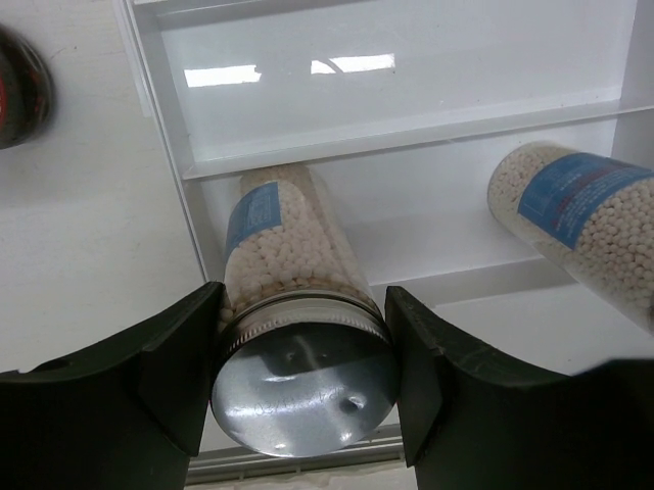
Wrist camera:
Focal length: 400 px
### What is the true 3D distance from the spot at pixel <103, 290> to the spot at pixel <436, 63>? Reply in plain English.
Straight line: 25.8 centimeters.

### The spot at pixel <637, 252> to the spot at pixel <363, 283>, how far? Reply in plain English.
Roughly 10.4 centimeters.

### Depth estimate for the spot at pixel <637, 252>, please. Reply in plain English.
Close to 14.8 centimeters.

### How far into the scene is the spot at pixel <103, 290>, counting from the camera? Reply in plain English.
It's 27.5 centimeters away.

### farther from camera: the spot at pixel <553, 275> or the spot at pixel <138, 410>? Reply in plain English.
the spot at pixel <553, 275>

